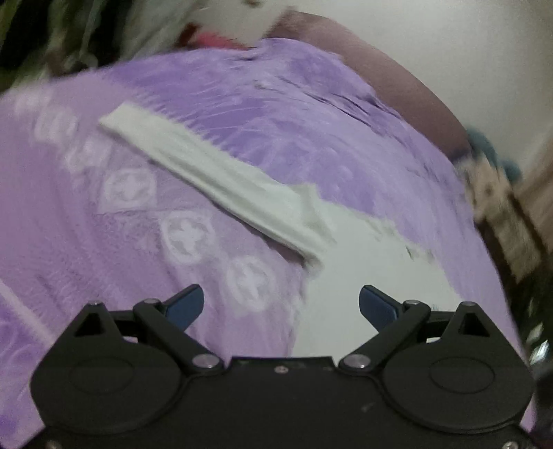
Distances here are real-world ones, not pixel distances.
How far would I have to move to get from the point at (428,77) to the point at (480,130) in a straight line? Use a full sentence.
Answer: The direct distance between the point at (428,77) and the point at (480,130) works out to 0.73 metres.
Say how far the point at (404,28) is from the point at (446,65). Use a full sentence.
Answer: The point at (446,65) lies at a distance from the point at (404,28) of about 0.49 metres.
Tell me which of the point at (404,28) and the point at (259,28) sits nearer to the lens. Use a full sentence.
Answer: From the camera's viewpoint, the closer of the point at (404,28) and the point at (259,28) is the point at (404,28).
